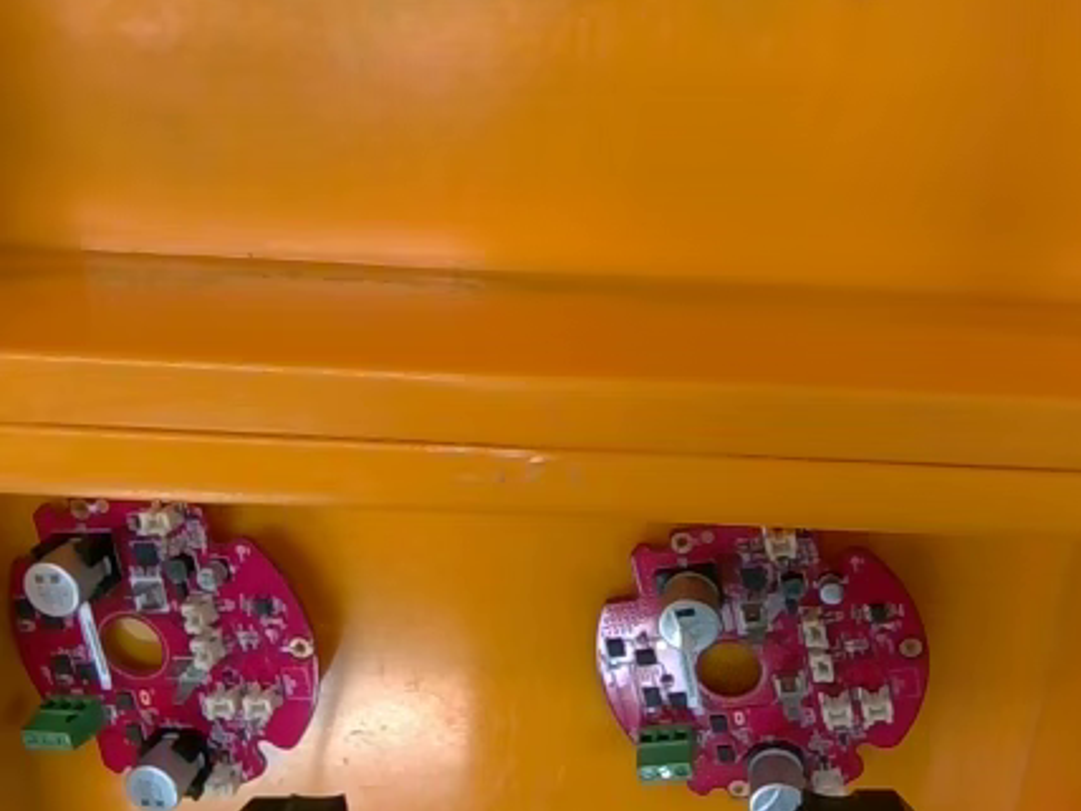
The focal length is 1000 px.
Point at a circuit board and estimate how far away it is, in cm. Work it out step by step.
Position in the image: (718, 648)
Edge pixels: (599, 660), (928, 660)
Apparent size = 928 − 599 = 329 px
True size ≈ 9.1 cm
Distance = focal length × true size ÷ apparent size = 1000 × 9.1 ÷ 329 = 27.7 cm
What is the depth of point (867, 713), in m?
0.28
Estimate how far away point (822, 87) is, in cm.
23.9
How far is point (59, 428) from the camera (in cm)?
19.4
